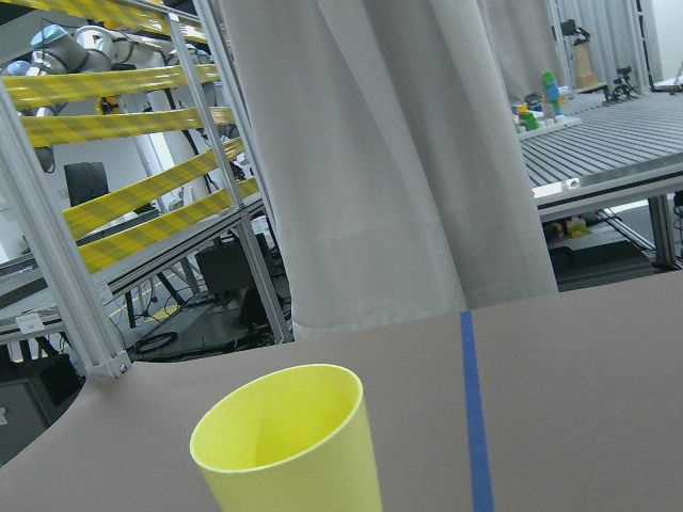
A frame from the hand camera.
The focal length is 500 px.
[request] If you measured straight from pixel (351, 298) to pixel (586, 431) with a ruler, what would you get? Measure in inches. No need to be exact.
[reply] 33 in
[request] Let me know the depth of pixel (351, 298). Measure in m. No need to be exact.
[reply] 1.10 m from the camera.
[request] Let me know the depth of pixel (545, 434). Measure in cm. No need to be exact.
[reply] It's roughly 29 cm from the lens.
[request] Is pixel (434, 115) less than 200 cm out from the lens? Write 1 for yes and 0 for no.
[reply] 1
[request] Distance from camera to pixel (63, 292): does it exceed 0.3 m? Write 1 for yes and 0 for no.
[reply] 1
